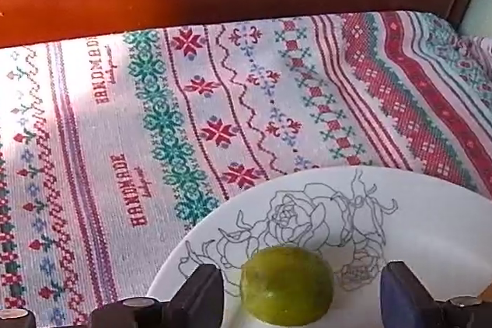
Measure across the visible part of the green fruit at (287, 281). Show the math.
Physical size ≈ 2.9 cm
Edge pixels: (287, 246), (287, 326)
Apparent size = 326 - 246 = 80 px
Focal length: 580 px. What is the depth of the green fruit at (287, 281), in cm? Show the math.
Depth = focal length · physical size / apparent size = 580 · 2.9 / 80 = 21.0 cm
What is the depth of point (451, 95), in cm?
33.1
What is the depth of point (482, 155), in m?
0.302
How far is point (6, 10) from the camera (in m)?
0.257
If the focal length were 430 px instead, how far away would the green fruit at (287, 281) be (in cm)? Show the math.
Depth = focal length · physical size / apparent size = 430 · 2.9 / 80 = 15.6 cm
